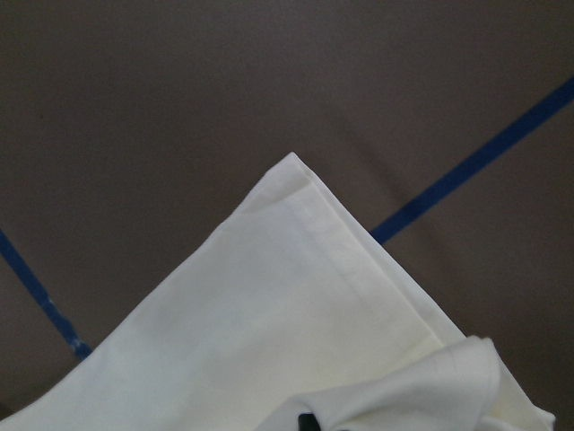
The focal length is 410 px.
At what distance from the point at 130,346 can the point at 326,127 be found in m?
0.178

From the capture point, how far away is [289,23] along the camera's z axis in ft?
0.787

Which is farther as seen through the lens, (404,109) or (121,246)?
(121,246)

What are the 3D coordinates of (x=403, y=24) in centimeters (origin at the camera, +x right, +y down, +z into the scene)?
(6.4, -10.6, 23.1)

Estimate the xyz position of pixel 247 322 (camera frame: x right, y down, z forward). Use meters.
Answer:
(-0.024, 0.063, 0.242)

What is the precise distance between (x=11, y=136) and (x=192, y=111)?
12.3cm

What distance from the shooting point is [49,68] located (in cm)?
26.1

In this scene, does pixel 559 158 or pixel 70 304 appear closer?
pixel 559 158

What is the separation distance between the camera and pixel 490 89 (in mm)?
226

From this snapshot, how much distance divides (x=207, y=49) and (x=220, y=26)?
0.050 feet

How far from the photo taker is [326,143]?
0.239 meters

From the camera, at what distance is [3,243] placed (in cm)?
27.0

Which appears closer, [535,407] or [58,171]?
[535,407]

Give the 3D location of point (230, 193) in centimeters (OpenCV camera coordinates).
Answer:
(-3.5, -1.2, 24.8)

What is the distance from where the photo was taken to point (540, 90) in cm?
22.2

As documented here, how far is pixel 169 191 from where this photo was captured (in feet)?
0.831

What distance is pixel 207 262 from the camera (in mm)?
245

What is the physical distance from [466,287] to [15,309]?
0.922 ft

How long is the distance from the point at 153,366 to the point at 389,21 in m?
0.245

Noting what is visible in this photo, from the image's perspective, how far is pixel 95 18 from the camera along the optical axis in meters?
0.256

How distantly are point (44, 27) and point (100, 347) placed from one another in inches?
8.06
